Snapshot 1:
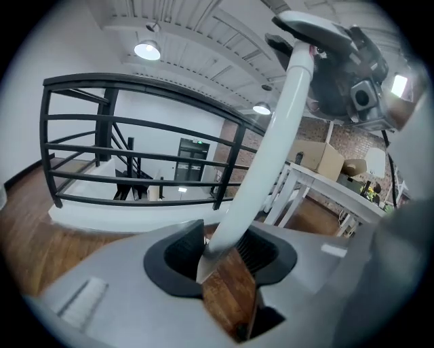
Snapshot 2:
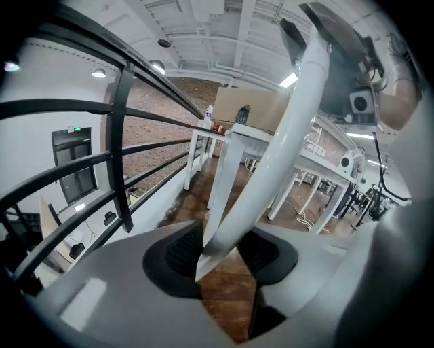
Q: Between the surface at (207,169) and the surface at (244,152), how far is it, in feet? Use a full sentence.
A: Between the surface at (244,152) and the surface at (207,169), the distance is 6.1 ft.
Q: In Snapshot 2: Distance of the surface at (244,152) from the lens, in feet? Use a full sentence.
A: The depth of the surface at (244,152) is 1.1 ft.
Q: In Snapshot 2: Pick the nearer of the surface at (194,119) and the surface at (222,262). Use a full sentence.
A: Of the surface at (194,119) and the surface at (222,262), the lower depth value goes to the surface at (222,262).
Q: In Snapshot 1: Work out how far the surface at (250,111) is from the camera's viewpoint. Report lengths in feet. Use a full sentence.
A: The estimated depth of the surface at (250,111) from the camera is 14.9 ft.
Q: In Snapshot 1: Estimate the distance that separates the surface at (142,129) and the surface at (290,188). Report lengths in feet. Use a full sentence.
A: The vector from the surface at (142,129) to the surface at (290,188) has a length of 19.7 ft.
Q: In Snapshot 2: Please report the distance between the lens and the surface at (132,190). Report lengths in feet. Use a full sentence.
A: The depth of the surface at (132,190) is 11.6 ft.
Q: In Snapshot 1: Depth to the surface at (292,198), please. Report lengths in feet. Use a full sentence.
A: The surface at (292,198) lies at roughly 6.9 ft from the camera.
